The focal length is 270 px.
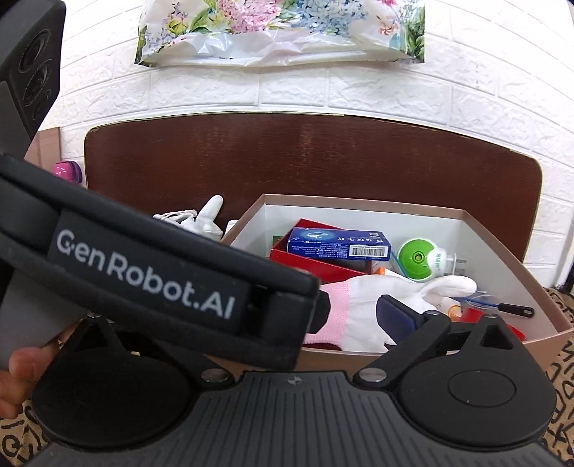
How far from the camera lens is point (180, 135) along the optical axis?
375 millimetres

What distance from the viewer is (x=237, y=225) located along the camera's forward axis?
0.937 ft

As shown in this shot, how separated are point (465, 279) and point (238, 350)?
0.218 meters

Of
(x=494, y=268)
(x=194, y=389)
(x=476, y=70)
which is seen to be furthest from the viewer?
(x=476, y=70)

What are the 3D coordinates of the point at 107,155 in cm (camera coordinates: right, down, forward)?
(-35.8, -14.9, 40.5)

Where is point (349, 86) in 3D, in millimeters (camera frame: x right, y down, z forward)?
(80, -218, 349)

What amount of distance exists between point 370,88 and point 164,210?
38.8 centimetres

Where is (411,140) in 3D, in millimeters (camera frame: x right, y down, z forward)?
(163, -130, 333)

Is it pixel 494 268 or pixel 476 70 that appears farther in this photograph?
pixel 476 70

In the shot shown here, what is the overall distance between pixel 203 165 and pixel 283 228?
0.157m

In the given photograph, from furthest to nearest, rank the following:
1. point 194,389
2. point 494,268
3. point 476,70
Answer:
point 476,70 → point 494,268 → point 194,389

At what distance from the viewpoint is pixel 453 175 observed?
33.7 centimetres

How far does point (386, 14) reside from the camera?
24.6cm

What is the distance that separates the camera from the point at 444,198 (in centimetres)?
35.0

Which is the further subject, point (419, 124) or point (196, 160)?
point (196, 160)

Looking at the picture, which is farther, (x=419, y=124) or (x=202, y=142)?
(x=202, y=142)

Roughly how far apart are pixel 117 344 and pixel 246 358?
0.047 meters

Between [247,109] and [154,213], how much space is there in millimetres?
240

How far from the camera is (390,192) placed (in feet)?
1.184

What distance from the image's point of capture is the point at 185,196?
0.408m

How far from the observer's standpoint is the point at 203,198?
405 millimetres

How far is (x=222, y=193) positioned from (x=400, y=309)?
13.39 inches

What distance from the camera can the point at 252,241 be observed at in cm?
33.2
